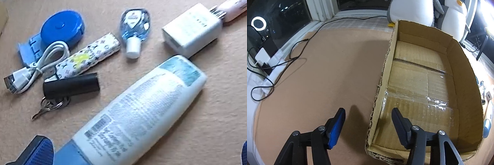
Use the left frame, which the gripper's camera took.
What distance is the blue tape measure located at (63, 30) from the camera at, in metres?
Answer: 0.232 m
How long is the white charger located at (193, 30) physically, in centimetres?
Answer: 5.5 cm
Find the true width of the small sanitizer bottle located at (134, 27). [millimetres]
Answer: 30 mm
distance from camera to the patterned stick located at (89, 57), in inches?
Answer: 8.6 in
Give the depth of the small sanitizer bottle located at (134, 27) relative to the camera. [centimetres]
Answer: 22.6 cm
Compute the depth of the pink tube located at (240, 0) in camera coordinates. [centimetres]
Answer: 22.9 cm
